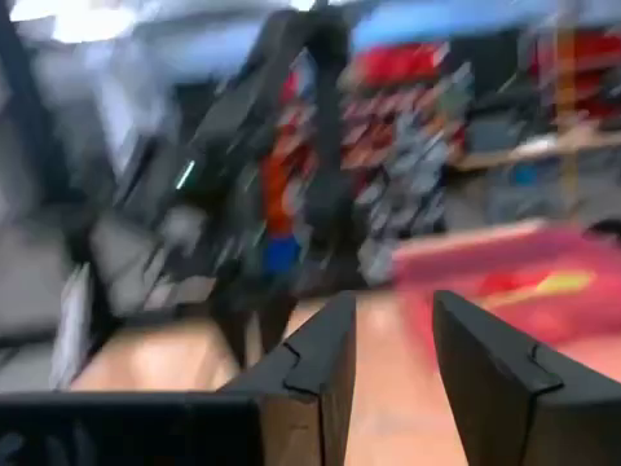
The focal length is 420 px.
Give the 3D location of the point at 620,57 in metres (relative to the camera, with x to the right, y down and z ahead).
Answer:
(2.089, -1.187, 2.597)

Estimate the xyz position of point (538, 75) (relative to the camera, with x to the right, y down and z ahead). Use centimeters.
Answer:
(152.0, -104.9, 262.6)

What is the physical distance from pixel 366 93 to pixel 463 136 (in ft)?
1.740

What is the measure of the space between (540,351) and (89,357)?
60.8 centimetres

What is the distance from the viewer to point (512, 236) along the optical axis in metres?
0.565

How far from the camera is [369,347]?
464 mm

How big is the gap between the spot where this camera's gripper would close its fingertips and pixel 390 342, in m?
0.381

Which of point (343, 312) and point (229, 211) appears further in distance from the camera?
point (229, 211)

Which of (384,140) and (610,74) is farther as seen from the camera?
(610,74)

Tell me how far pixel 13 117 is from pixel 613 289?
701mm

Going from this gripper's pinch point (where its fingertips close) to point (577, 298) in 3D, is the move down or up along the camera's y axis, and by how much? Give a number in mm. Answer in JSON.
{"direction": "down", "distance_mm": 46}

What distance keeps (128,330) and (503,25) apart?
9.184 feet

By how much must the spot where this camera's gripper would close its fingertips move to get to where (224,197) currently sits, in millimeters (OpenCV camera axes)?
(-100, -52, 289)

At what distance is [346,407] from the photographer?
0.081 metres

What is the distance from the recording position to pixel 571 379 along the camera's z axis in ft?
0.187

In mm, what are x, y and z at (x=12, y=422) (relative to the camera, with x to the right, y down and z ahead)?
(-25, 16, 37)

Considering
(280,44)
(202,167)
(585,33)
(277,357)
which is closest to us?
(277,357)

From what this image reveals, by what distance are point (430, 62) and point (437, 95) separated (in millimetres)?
162

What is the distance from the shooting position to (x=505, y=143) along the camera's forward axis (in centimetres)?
200.6

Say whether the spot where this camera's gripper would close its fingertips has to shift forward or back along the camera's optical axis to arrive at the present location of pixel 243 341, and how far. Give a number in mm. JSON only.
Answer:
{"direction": "forward", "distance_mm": 302}

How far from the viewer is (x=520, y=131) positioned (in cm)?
230.7

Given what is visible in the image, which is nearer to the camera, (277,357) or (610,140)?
(277,357)

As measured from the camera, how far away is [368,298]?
22.75 inches

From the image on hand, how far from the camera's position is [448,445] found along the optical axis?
313 millimetres

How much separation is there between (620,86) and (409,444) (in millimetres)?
3300

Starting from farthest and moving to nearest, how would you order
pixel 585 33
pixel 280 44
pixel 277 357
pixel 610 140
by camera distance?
pixel 585 33 → pixel 610 140 → pixel 280 44 → pixel 277 357

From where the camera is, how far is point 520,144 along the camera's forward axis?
2.082 meters
